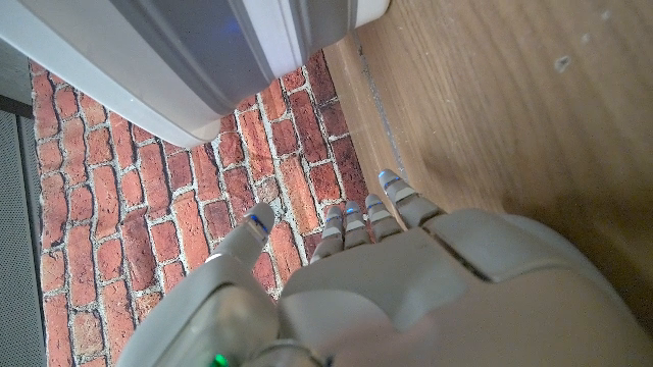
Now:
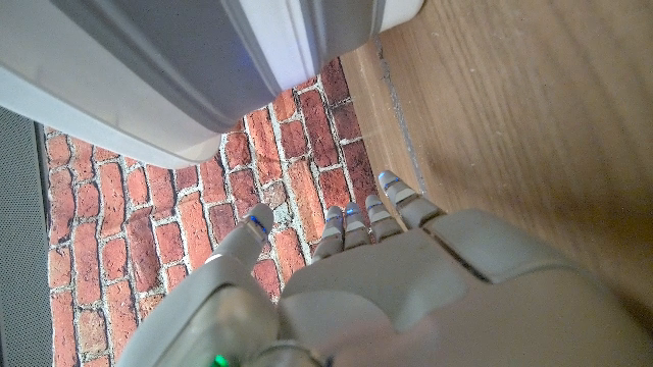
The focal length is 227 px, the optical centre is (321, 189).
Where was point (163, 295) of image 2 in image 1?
[160, 293]
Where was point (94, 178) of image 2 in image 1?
[87, 182]
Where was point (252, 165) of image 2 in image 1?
[245, 163]
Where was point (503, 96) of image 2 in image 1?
[448, 70]
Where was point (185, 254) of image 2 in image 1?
[181, 251]
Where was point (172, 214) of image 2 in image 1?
[168, 213]
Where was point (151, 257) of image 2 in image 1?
[147, 256]
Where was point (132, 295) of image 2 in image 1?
[128, 294]
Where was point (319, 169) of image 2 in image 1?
[310, 164]
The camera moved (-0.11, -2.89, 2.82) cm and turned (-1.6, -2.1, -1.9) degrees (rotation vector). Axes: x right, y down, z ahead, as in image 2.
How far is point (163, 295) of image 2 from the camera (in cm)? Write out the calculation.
In image 1: (160, 293)
Lens distortion: small, but non-square pixels can throw off triangulation
Depth by eye ≈ 53.5 cm
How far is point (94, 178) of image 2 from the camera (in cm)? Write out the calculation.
In image 1: (87, 182)
Lens distortion: small
Without the rotation = (87, 182) rotated by (1.6, 2.1, 1.9) degrees = (104, 169)
Parallax in x = 104 − 94 = 10 px
Pixels from centre = 104 − 321 = -217 px
Depth = (focal length × move right − pixels from centre × move ahead) ÷ parallax = (227 × (-0.11) − (-217) × 2.82) ÷ 10 = (-24.97 − (-611.94)) ÷ 10 = 586.97 ÷ 10 = 58.7 cm
